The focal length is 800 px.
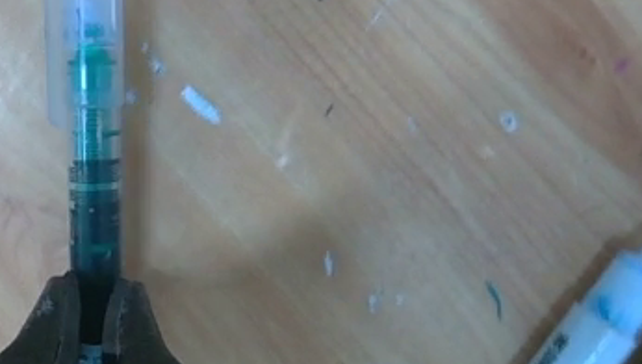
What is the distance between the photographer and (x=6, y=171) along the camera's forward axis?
0.489ft

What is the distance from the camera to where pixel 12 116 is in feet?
0.482

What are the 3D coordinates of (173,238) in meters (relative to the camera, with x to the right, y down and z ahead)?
(-0.028, 0.011, 0.152)

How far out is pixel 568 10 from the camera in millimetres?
147

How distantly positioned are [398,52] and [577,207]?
0.041m

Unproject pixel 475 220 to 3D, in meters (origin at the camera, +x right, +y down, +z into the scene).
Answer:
(0.026, 0.007, 0.153)

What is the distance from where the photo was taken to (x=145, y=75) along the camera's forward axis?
14.7 cm

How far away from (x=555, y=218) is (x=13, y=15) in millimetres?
105

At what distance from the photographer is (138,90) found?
0.147 m

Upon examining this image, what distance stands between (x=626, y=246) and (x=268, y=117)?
0.066 m

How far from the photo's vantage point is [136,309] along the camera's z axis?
0.392 feet

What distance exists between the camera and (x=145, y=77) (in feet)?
0.481

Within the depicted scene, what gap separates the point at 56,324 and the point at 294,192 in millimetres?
56

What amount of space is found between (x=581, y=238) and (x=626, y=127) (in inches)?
0.80

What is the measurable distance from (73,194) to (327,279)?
0.050 m

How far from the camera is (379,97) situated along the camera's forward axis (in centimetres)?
14.9

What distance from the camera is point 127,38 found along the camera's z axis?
0.477ft

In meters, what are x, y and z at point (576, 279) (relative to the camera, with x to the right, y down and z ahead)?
(0.044, 0.017, 0.155)
